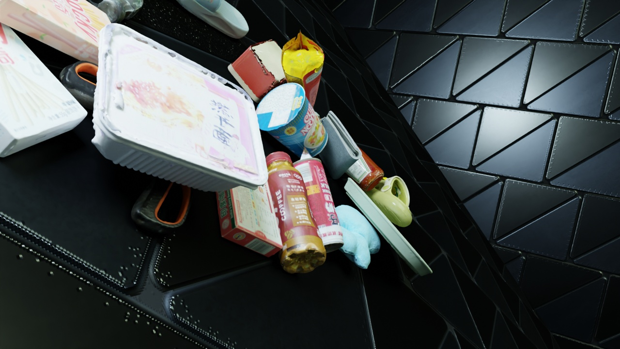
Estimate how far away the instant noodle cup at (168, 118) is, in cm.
42.8
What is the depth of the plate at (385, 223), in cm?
82.9
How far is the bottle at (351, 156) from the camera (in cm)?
92.2
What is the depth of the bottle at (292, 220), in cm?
59.0
